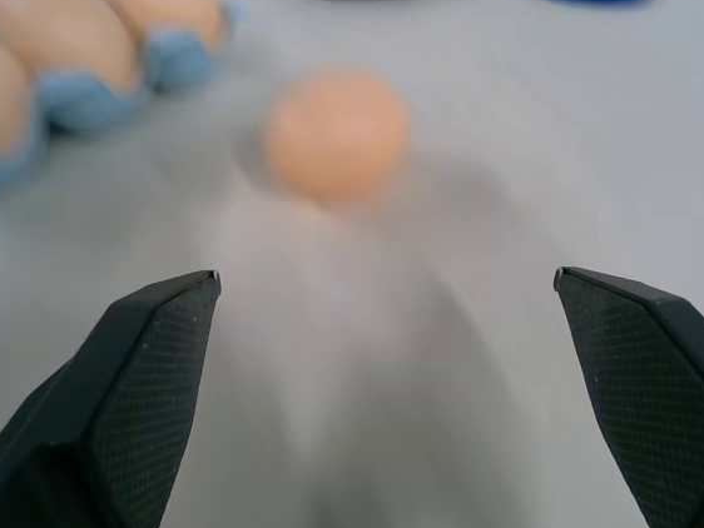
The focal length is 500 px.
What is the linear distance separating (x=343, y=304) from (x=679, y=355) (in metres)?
0.095

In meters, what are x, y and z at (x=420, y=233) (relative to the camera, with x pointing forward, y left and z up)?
(0.169, -0.023, 0.011)

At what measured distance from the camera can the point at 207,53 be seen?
0.676ft

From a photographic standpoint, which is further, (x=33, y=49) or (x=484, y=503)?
(x=33, y=49)

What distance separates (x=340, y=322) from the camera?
5.61 inches

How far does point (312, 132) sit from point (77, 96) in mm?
92

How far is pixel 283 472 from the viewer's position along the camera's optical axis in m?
0.111

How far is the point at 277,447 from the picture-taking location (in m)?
0.115

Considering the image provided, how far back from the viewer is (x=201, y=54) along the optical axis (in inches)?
8.01

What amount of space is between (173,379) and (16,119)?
13.1cm

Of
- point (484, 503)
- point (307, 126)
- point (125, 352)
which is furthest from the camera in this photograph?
point (307, 126)

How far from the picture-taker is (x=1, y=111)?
0.155 metres

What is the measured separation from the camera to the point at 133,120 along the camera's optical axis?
202 mm

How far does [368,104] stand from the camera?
0.494 ft

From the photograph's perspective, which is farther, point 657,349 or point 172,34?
point 172,34

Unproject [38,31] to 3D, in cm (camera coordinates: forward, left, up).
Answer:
(16.0, 10.1, 7.5)

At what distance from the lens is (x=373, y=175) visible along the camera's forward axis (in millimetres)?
157

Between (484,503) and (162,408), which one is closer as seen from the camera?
(162,408)

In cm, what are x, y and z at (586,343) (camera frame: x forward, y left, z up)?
(9.1, -4.4, -1.5)

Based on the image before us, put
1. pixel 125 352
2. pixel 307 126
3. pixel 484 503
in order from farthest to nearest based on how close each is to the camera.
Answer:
pixel 307 126 → pixel 484 503 → pixel 125 352

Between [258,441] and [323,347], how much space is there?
0.031 m

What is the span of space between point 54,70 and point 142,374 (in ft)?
0.473
